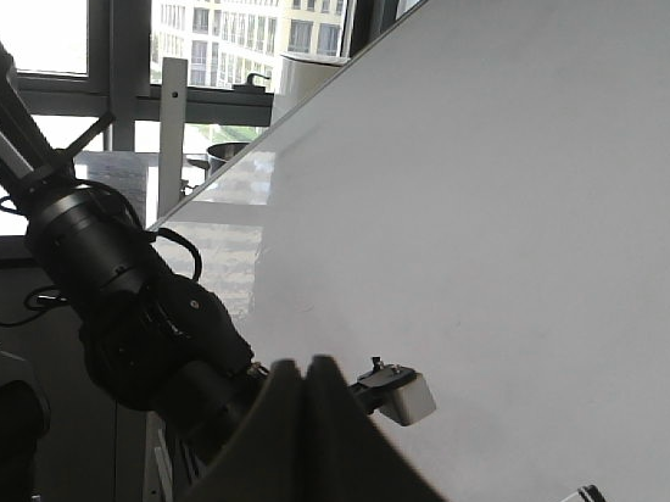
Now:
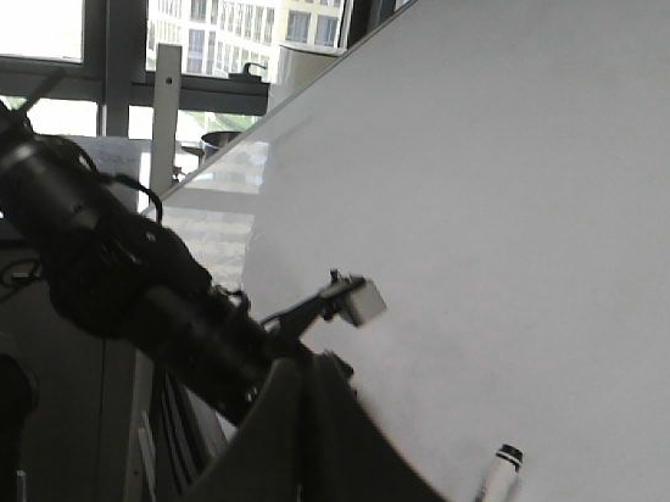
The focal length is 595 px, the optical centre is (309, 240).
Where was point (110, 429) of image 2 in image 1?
[123, 444]
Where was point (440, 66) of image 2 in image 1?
[445, 73]
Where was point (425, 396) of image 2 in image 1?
[442, 409]
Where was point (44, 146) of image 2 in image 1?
moved
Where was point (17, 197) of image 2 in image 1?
moved
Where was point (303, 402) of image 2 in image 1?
on the gripper
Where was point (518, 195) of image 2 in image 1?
[529, 202]
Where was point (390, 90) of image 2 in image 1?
[395, 99]
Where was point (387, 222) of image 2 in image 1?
[397, 232]
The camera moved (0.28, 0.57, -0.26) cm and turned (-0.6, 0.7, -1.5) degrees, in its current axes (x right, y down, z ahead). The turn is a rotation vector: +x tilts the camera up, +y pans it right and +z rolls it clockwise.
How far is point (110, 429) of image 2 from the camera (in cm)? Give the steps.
Same point in image 1: (123, 444)
Lens distortion: small
With the camera's turn undone = (123, 444) rotated by (0.6, -0.7, 1.5) degrees = (110, 433)
Disparity in y = 433 - 429 = 4 px, too small to triangulate
Depth ≈ 118.8 cm
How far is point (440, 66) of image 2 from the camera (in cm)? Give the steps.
Same point in image 1: (445, 73)
Lens distortion: small
With the camera's turn undone = (445, 73) rotated by (0.6, -0.7, 1.5) degrees = (442, 70)
Disparity in y = 70 - 66 = 4 px, too small to triangulate
Depth ≈ 71.8 cm
